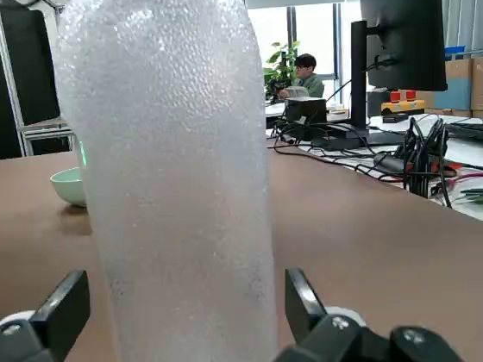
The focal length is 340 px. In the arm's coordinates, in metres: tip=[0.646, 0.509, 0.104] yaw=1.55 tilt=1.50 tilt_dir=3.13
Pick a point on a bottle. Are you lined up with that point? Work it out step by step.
Bottle: at (173, 165)
Spot straight below the gripper: below the image
Gap right in the image ≈ 0.002 m
Gap up in the image ≈ -0.025 m (measured parallel to the ground, though from here the point appears above the landing spot)
Image right, in the arm's axes = (cos(yaw), sin(yaw)) = (cos(1.55), sin(1.55)) = (0.021, 1.000)
Image up, in the arm's axes = (-sin(yaw), cos(yaw)) = (-1.000, 0.021)
Move = gap right × image right + gap up × image up = 0.002 × (0.021, 1.000) + (-0.025) × (-1.000, 0.021) = (0.025, 0.001) m
Goal = tip + move = (0.646, 0.509) + (0.025, 0.001) = (0.671, 0.510) m
Distance to move = √(0.025² + 0.001²) = 0.025 m
Lined up (within 0.02 m)? 0.025 ≥ 0.02, so no
